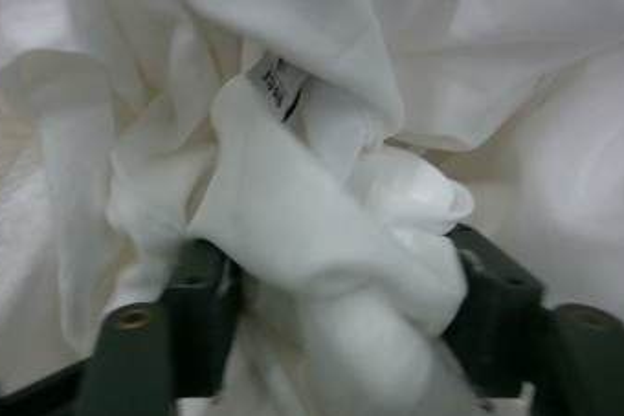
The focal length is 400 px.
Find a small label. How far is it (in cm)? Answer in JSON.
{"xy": [278, 77], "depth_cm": 8.4}
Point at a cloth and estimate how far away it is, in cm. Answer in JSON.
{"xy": [164, 162], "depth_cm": 9.4}
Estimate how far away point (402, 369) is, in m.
0.074
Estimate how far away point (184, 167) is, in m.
0.094
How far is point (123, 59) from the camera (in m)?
0.090
